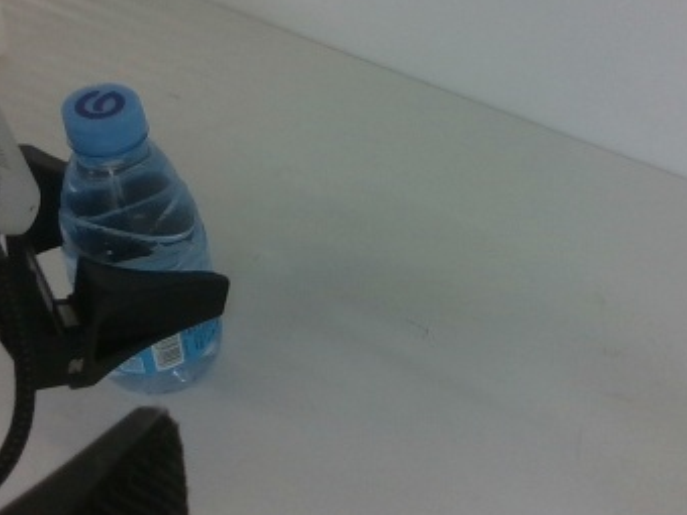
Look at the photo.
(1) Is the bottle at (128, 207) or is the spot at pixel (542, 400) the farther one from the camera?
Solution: spot at pixel (542, 400)
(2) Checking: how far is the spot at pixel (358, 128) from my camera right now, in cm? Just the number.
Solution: 65.3
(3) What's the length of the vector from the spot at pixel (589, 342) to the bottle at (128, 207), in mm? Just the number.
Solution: 270
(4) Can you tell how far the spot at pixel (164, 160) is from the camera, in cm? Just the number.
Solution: 39.9
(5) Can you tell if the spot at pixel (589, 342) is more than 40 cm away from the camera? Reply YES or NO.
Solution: YES.
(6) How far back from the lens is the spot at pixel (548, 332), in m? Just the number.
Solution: 0.517
